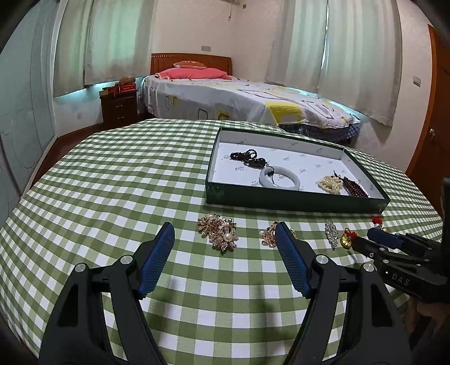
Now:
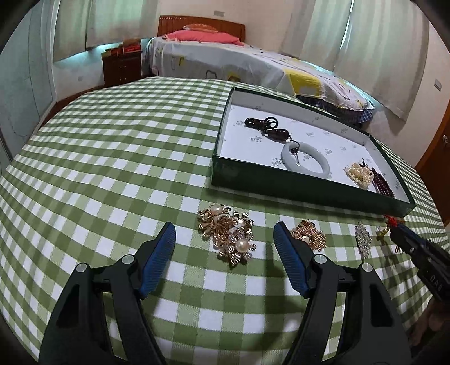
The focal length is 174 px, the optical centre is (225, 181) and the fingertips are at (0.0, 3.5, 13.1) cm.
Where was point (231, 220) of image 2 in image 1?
[220, 221]
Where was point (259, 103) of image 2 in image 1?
[242, 138]
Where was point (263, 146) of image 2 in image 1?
[244, 173]
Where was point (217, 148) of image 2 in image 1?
[208, 177]
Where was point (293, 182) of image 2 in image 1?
[268, 196]
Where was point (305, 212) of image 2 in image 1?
[277, 217]
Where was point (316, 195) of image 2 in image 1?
[287, 204]
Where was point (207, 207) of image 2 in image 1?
[204, 216]
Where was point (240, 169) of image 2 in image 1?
[226, 190]
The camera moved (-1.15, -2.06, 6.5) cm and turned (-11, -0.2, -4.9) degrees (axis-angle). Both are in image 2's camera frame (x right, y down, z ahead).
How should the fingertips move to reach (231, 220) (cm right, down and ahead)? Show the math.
Same point in image 1: (220, 221)
Lens distortion: small
Corrected for the turn = (220, 221) rotated by (11, 0.2, 4.9) degrees = (219, 186)
Disparity in y = 186 − 220 = -34 px
Pixels from centre = 186 − 181 = 5 px
Depth = (focal length × move down − pixels from centre × move ahead) ÷ disparity = (174 × (-2.06) − 5 × 6.5) ÷ (-34) = (-358.44 − 32.5) ÷ (-34) = -390.94 ÷ (-34) = 11.5 cm
Right of the camera = (x − centre x) × depth ÷ focal length = (231 − 225) × 11.5 ÷ 174 = 0.4 cm
Down from the camera = (y − centre y) × depth ÷ focal length = (220 − 181) × 11.5 ÷ 174 = 2.6 cm
Offset = (right, down, depth) − fingertips = (0.4, 2.6, 11.5) − (0.0, 3.5, 13.1) = (0.4, -0.9, -1.6) cm
Between the fingers? maybe
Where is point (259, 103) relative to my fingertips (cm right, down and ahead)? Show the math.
Same point in image 1: (242, 138)
Lens distortion: too large to triangulate
Depth ≈ 29.1 cm
Right of the camera ≈ 6.2 cm
Down from the camera ≈ -14.3 cm
Offset = (right, down, depth) − fingertips = (6.2, -14.3, 29.1) − (0.0, 3.5, 13.1) = (6.2, -17.8, 16.0) cm
Between the fingers? no
